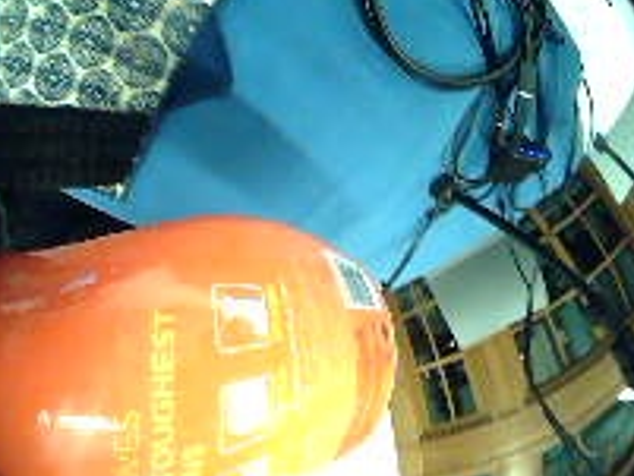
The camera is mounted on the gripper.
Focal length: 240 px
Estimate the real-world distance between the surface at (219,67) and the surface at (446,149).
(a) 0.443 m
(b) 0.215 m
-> b
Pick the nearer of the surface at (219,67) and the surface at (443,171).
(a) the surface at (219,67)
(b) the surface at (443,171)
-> a
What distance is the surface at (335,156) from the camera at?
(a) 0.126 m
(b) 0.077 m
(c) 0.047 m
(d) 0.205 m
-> d
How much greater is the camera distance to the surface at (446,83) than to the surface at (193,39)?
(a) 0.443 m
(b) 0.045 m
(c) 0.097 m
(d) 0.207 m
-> b
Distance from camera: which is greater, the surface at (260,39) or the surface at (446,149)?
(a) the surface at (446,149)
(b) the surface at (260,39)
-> a
